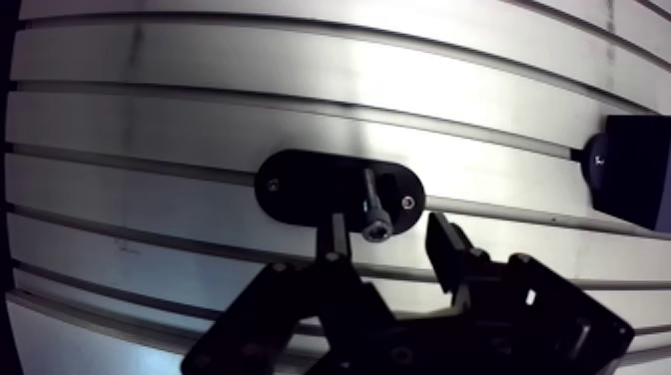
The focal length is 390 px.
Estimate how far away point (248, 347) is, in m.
0.094
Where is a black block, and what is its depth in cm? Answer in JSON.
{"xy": [639, 185], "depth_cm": 19.0}
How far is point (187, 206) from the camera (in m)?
0.240
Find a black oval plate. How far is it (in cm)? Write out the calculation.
Position in the image: (299, 189)
Endpoints: (255, 182), (425, 202)
Size in pixels = √((425 - 255)² + (202 - 182)²) = 171 px
Physical size ≈ 10.4 cm
Depth = focal length × physical size / size in pixels = 390 × 10.4 / 171 = 23.7 cm
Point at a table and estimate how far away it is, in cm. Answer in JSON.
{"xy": [200, 120], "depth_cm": 23.1}
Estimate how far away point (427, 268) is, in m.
0.249
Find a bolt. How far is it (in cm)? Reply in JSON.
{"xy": [372, 204], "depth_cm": 19.6}
